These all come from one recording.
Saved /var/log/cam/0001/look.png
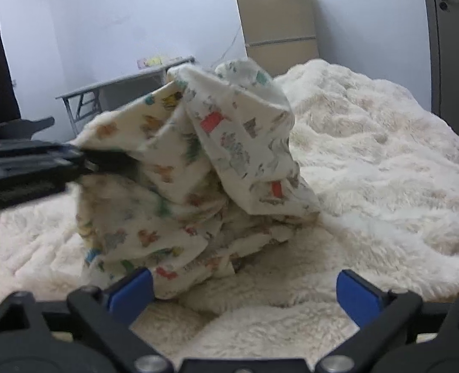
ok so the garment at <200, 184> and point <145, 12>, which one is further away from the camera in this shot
point <145, 12>
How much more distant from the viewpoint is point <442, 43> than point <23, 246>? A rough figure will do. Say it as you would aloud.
ninety-two centimetres
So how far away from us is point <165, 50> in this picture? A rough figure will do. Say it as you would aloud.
two hundred twelve centimetres
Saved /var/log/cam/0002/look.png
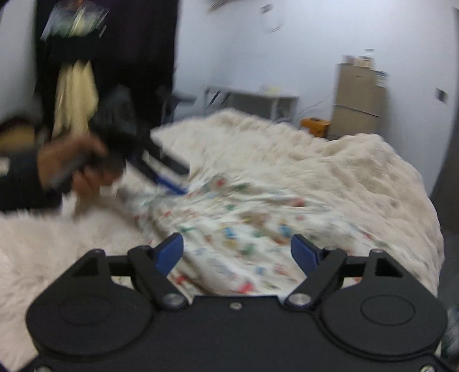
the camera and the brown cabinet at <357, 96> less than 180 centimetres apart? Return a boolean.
true
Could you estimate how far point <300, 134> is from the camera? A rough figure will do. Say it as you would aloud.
one hundred fifteen centimetres
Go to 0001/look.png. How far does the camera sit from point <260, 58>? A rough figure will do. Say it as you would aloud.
one hundred fifty-five centimetres
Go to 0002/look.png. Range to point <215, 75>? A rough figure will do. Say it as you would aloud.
two hundred fifty-seven centimetres
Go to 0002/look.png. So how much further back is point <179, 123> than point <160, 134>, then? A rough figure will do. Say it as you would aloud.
twenty-four centimetres
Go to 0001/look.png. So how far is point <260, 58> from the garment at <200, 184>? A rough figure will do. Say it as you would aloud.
one hundred fifty-one centimetres
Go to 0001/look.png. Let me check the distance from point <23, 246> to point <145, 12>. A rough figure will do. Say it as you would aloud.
two hundred centimetres
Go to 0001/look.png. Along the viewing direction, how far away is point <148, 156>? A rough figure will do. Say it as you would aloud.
nineteen centimetres
